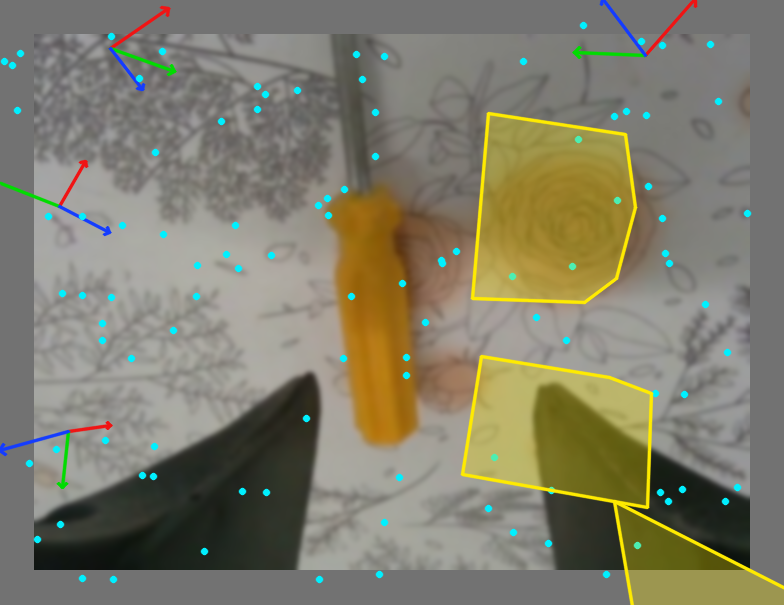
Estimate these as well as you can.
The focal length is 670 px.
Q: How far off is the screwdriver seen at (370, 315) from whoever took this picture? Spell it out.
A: One hundred sixty-three millimetres
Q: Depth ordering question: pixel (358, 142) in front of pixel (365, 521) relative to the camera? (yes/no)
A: Yes
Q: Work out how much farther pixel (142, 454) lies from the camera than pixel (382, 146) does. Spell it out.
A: Sixty-two millimetres
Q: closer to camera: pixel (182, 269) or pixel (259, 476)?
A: Pixel (259, 476)
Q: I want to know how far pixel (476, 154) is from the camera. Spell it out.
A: One hundred fifty-four millimetres
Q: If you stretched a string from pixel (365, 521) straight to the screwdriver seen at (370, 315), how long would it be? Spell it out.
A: Eighty-nine millimetres
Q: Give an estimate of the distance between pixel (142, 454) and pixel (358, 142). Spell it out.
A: One hundred twenty-nine millimetres
